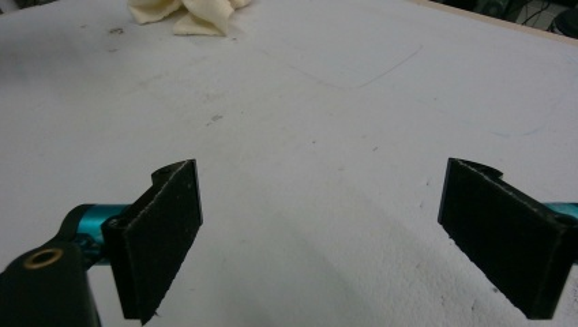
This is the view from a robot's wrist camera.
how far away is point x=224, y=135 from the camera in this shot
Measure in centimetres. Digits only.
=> 22.7
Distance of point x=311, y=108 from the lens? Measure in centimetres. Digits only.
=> 24.7
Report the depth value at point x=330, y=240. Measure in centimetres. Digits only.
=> 16.4
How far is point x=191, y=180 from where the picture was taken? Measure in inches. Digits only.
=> 3.8
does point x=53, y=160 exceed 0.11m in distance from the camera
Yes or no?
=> Yes.
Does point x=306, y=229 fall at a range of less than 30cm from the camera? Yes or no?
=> Yes.
